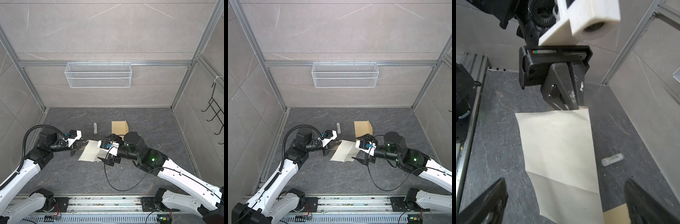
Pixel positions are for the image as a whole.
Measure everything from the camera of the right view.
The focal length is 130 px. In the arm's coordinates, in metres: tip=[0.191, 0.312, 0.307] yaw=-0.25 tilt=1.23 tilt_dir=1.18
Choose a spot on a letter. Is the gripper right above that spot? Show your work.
Letter: at (559, 145)
Spot straight below the gripper: (520, 217)
Gap right in the picture ≈ 0.004 m
Gap up in the picture ≈ 0.045 m
Picture right, in the arm's axes = (cos(yaw), sin(yaw)) = (cos(-0.25), sin(-0.25)) = (0.969, -0.247)
Picture up, in the arm's axes = (-sin(yaw), cos(yaw)) = (0.247, 0.969)
Move = gap right × picture right + gap up × picture up = 0.004 × (0.969, -0.247) + 0.045 × (0.247, 0.969) = (0.015, 0.043) m
Target = tip + move = (0.191, 0.312) + (0.015, 0.043) = (0.206, 0.355) m
Distance to move = √(0.015² + 0.043²) = 0.046 m
Lined up (within 0.02 m)? 0.046 ≥ 0.02, so no
